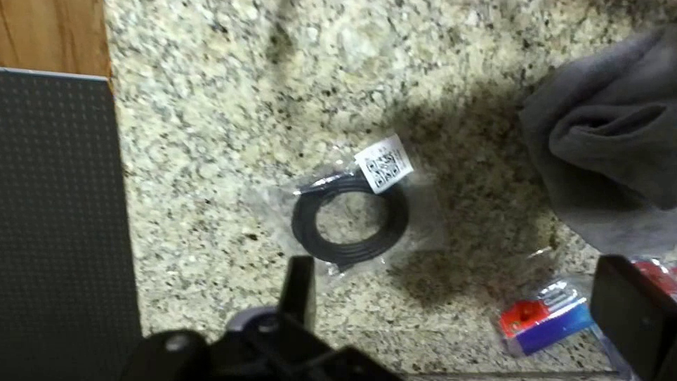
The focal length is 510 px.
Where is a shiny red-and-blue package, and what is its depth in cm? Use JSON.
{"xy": [548, 323], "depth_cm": 68.6}
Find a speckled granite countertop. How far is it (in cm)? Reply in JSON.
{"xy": [211, 98], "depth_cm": 48.9}
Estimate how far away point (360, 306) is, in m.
0.683
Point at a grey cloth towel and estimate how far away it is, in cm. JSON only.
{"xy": [617, 147], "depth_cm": 44.6}
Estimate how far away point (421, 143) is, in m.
0.550
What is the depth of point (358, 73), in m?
0.495
